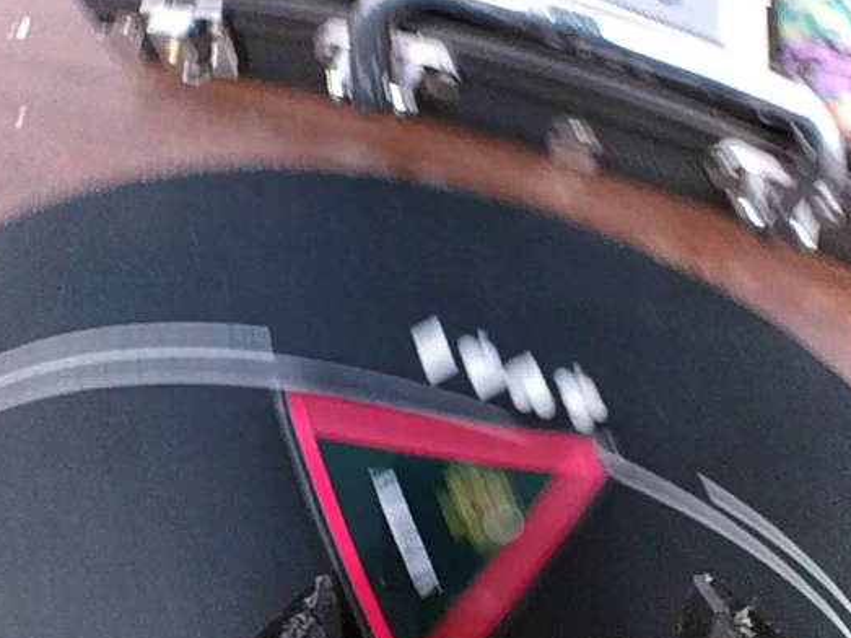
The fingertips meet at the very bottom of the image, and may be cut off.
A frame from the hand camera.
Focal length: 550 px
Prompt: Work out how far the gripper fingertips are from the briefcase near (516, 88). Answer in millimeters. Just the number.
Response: 108

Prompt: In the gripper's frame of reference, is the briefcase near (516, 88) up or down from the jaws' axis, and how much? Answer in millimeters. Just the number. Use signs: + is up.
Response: 88

